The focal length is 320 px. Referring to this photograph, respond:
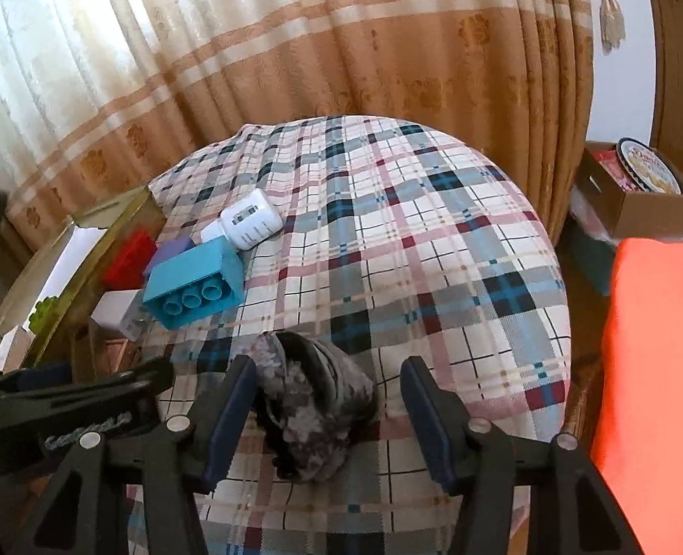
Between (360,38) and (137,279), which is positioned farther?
(360,38)

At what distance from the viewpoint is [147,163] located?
0.598 metres

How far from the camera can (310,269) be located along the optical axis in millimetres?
197

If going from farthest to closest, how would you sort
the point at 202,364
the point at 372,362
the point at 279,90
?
the point at 279,90, the point at 202,364, the point at 372,362

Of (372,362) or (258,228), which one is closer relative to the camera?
(372,362)

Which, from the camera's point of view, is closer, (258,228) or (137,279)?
(258,228)

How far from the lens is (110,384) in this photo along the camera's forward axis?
0.091 meters

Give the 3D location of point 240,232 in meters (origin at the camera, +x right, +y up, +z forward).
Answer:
(-0.070, 0.031, 0.211)

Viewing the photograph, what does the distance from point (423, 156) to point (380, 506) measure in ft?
0.809

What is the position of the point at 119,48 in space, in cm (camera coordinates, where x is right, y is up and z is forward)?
(-50.1, 53.4, 44.2)

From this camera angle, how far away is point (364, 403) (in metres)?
0.113

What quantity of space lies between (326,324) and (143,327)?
0.487ft

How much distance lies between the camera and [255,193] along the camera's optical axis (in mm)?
213

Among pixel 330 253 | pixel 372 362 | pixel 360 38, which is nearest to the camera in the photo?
pixel 372 362

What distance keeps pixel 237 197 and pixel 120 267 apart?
13.6 centimetres

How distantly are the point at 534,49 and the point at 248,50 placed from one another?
555 mm

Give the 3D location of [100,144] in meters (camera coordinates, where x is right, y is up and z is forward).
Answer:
(-0.623, 0.353, 0.591)

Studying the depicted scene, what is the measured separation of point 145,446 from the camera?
0.059 m

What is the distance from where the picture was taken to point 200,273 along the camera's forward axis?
17.7cm

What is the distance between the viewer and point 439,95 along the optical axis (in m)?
0.577

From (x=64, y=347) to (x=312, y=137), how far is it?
0.335 m

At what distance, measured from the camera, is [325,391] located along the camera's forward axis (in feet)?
0.343

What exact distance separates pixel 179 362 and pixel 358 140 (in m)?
0.263
